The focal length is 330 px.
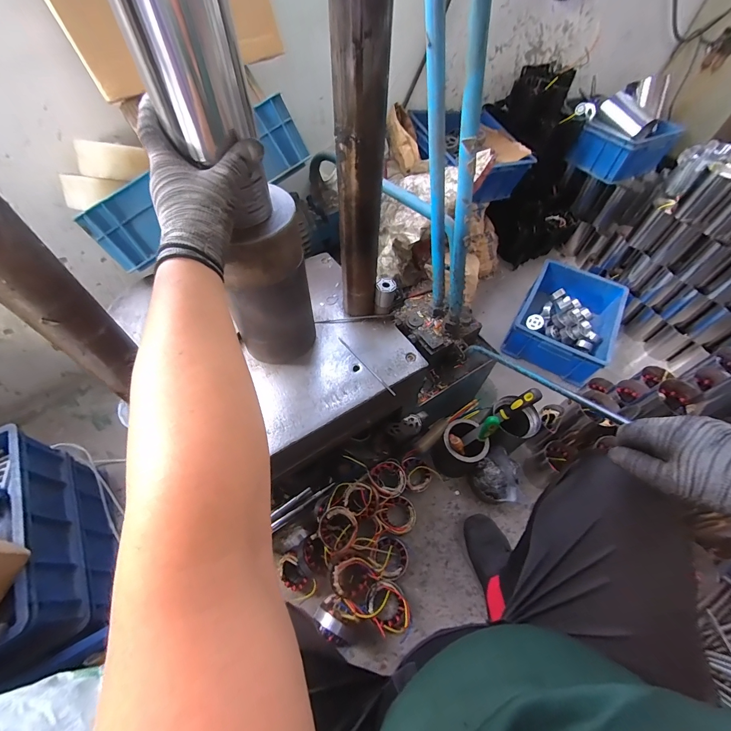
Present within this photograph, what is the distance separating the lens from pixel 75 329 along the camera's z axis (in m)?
0.367

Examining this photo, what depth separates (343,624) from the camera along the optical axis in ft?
2.134

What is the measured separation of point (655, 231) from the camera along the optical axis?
1.076m

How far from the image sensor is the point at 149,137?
1.019ft

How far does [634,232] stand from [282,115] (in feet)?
4.007

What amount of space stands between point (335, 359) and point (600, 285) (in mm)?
1154

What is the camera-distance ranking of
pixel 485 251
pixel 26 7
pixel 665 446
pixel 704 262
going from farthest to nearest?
pixel 485 251, pixel 704 262, pixel 26 7, pixel 665 446

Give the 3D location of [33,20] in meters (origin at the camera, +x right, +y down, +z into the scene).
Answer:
(-0.559, -0.579, 0.547)

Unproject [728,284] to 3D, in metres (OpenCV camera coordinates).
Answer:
(1.097, -0.244, 0.984)

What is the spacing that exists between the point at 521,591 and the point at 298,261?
559 mm

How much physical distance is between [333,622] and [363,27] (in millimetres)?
897

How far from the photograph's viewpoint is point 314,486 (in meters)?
0.825

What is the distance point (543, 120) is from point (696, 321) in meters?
0.866

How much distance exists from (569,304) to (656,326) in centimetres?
34.1

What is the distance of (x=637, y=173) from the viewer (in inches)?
50.10

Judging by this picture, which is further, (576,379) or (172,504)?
(576,379)

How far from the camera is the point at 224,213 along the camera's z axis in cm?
31.5

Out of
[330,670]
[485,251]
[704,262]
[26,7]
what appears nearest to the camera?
[330,670]

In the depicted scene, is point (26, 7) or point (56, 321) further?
point (26, 7)

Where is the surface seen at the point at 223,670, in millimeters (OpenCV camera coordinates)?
(-65, 139, 149)

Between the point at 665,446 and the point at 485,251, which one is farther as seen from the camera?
the point at 485,251

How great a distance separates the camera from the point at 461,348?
2.430 ft

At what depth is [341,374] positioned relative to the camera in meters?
0.577
